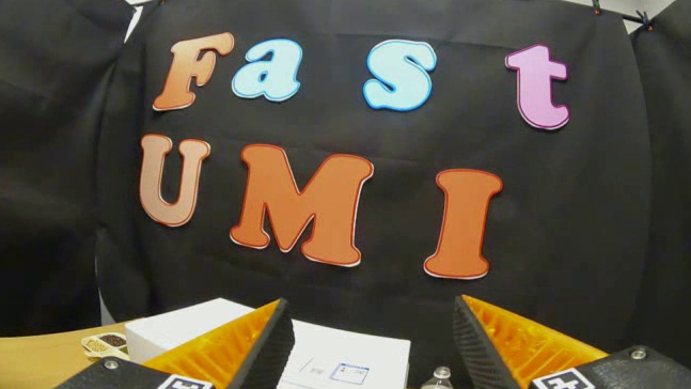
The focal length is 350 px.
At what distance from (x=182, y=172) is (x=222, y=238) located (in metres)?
0.243

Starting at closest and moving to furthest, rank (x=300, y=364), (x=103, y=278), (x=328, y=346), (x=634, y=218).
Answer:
(x=300, y=364), (x=328, y=346), (x=634, y=218), (x=103, y=278)

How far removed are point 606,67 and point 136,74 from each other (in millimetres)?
1461

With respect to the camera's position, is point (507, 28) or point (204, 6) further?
point (204, 6)

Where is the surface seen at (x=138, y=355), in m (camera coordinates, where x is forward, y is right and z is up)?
(0.404, -0.330, -0.303)

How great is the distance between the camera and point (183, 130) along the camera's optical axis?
88.6 centimetres

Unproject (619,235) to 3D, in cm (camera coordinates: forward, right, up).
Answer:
(62.7, 66.6, -14.5)

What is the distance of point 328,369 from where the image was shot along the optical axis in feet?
1.427

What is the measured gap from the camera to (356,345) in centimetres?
54.0

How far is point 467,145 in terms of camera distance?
739 millimetres

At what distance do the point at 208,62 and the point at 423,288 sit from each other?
90.8 centimetres

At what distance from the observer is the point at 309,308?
78.8 centimetres

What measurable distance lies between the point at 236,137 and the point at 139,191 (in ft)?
1.267

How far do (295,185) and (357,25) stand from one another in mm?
532

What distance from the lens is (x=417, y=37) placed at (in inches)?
31.32

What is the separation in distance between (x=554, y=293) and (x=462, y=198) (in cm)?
36.1

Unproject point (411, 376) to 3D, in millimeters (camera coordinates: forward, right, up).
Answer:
(724, 152, -526)

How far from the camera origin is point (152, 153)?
0.886 metres

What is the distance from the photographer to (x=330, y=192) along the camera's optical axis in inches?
31.00

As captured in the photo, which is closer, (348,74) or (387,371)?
(387,371)

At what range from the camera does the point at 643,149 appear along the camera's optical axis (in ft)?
2.035

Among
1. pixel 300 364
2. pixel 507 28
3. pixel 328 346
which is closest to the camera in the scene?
pixel 300 364

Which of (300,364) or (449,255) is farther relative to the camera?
(449,255)
